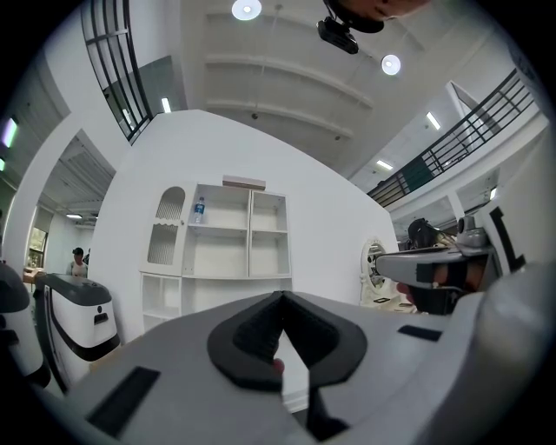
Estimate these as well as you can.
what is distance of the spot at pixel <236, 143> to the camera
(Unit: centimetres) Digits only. 138.5
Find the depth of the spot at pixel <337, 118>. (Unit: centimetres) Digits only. 360.5
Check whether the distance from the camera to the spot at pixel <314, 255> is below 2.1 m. Yes
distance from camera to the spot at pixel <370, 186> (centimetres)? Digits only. 510.3
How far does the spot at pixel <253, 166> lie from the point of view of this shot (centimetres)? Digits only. 131.8
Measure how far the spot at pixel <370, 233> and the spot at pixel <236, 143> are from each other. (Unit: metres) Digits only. 2.014
